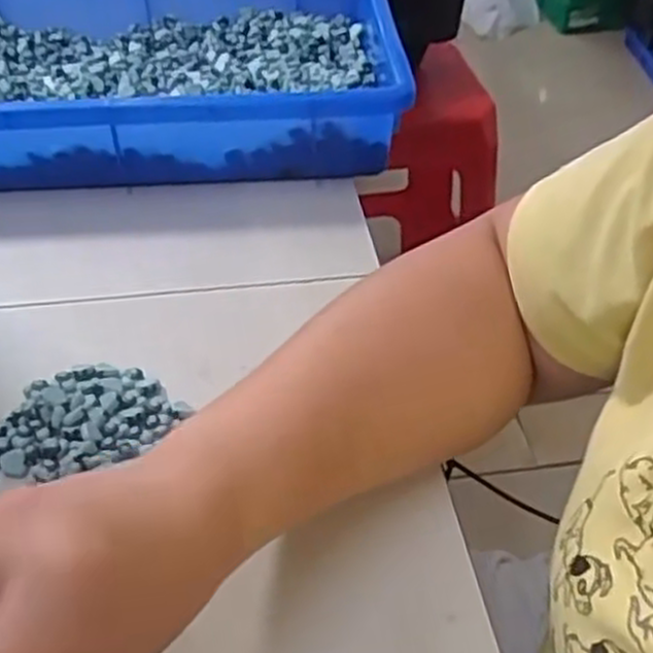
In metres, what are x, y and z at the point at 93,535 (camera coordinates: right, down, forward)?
(-0.060, 0.054, 0.201)

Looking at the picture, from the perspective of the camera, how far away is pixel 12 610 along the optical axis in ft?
0.622

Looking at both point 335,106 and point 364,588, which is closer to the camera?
point 364,588

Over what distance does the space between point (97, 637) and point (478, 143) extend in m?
1.202

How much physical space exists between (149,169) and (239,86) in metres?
0.132

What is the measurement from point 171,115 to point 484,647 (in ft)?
1.159

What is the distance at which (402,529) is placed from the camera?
324 millimetres

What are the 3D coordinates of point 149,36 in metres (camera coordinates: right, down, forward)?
(-0.147, -0.236, 0.692)

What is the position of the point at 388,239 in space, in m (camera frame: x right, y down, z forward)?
(0.132, -0.184, 1.819)

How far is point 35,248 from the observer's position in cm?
49.2

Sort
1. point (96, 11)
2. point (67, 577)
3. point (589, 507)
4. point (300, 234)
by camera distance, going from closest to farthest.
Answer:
point (67, 577) → point (589, 507) → point (300, 234) → point (96, 11)

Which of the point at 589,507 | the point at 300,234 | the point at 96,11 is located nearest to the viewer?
the point at 589,507

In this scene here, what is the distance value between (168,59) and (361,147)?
0.226 m

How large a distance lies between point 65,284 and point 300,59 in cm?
30.5

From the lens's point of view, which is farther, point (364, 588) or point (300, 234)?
point (300, 234)

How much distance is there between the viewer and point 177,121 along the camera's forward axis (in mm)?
504

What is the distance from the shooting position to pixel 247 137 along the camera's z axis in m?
0.521

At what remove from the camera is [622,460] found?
0.941ft

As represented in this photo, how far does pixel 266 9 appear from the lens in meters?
0.695

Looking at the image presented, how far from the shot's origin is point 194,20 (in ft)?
2.264

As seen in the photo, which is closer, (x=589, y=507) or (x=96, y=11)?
(x=589, y=507)

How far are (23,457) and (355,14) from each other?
18.46 inches

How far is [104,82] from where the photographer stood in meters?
0.634
